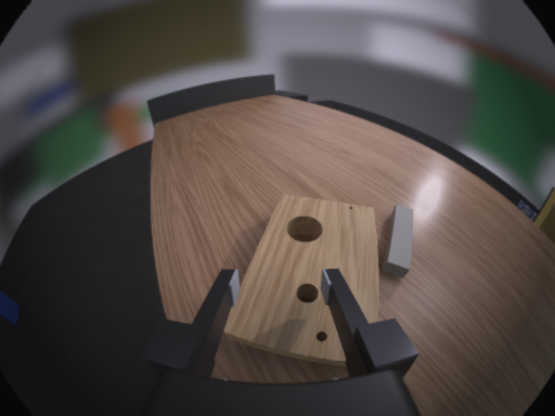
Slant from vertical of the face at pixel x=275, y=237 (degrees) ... 90 degrees
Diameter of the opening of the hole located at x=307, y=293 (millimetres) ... 19 millimetres
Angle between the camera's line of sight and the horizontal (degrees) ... 41 degrees
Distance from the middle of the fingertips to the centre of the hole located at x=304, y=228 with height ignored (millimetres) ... 79 millimetres
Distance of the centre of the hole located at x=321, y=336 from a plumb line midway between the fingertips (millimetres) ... 51 millimetres
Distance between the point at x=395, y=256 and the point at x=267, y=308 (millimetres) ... 148 millimetres
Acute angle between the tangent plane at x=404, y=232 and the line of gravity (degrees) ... 90 degrees
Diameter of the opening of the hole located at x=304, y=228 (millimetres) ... 39 millimetres
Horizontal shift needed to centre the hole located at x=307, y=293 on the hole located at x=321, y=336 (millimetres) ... 40 millimetres
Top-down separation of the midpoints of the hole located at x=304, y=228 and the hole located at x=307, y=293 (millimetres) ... 76 millimetres
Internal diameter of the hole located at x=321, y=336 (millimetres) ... 8 millimetres
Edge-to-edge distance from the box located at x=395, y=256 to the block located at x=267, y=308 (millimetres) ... 16 millimetres
